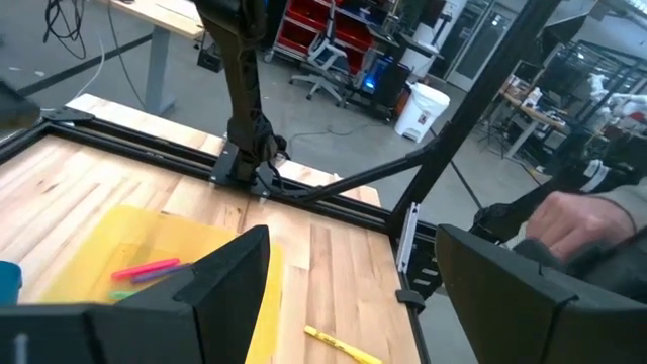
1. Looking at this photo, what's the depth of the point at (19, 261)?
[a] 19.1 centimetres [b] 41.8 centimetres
b
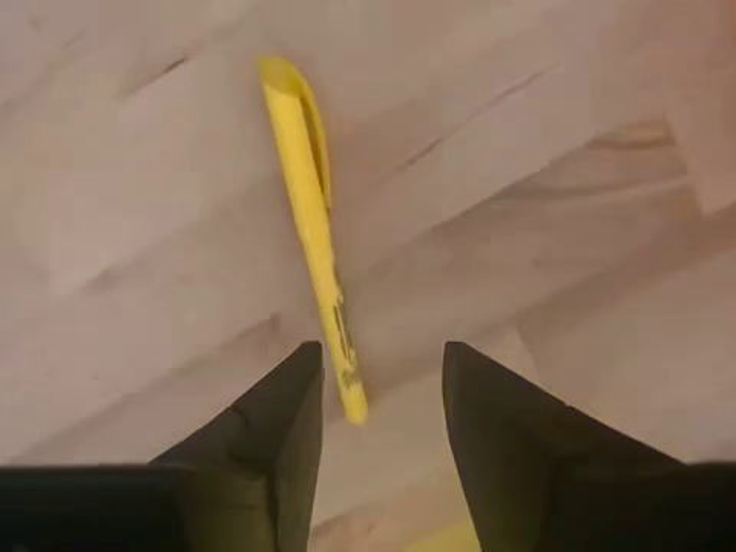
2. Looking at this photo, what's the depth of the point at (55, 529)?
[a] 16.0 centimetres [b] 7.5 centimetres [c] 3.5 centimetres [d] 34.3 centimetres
c
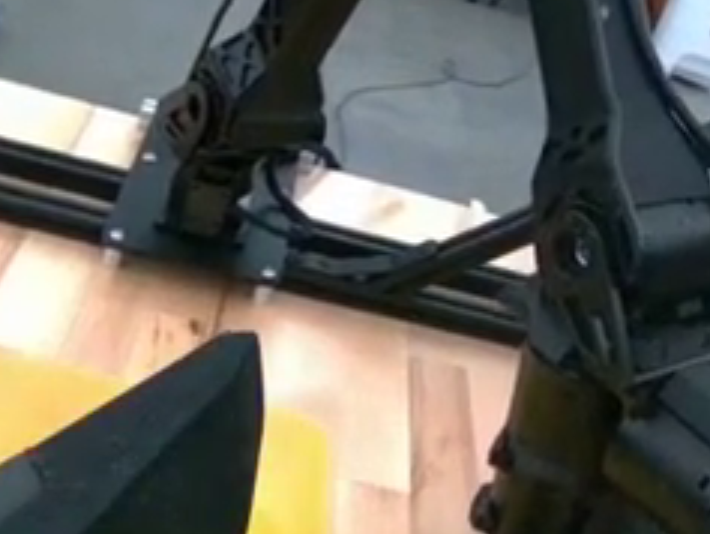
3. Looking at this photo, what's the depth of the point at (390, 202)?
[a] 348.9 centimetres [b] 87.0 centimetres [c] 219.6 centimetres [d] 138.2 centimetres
b
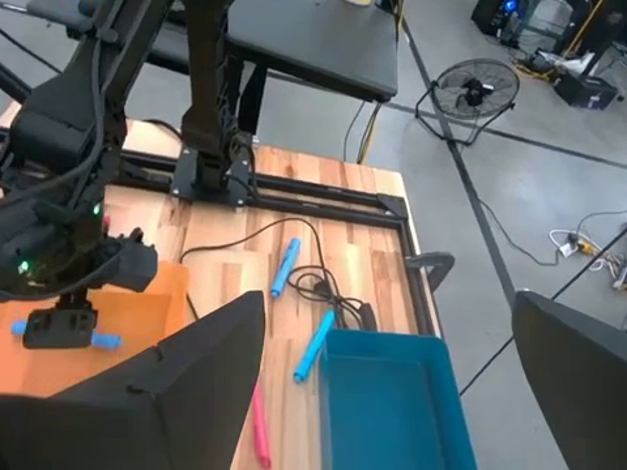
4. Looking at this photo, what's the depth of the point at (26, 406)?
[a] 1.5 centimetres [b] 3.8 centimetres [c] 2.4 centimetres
b
